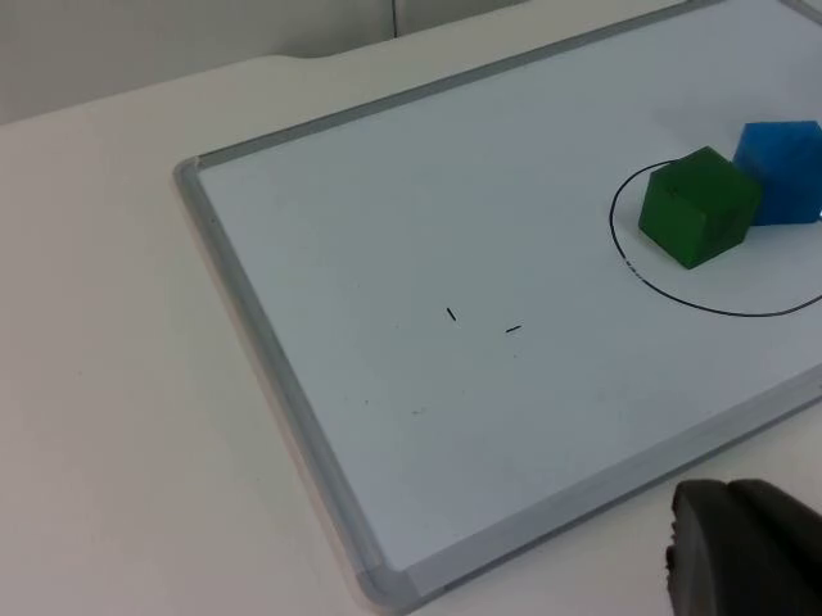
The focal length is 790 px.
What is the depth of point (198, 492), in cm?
43.0
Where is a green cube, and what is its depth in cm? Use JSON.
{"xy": [700, 204], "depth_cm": 48.6}
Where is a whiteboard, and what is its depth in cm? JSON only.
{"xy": [406, 227], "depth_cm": 56.1}
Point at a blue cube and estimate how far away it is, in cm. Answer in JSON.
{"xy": [777, 153], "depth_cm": 51.0}
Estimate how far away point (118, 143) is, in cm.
64.3
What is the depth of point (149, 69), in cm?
69.2
